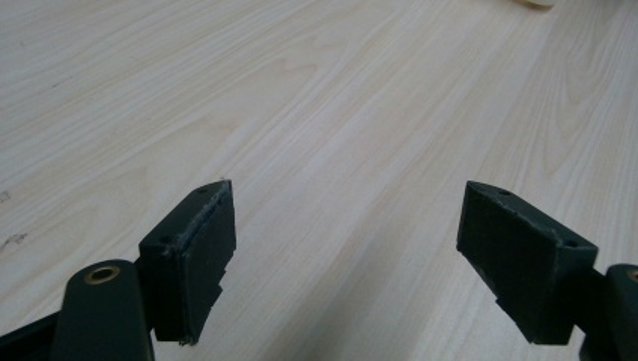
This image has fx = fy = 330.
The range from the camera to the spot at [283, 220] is 165 millimeters.
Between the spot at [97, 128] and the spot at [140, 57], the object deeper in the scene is the spot at [140, 57].
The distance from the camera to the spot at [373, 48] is 253 millimeters.
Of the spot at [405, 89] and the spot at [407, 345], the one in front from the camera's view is the spot at [407, 345].
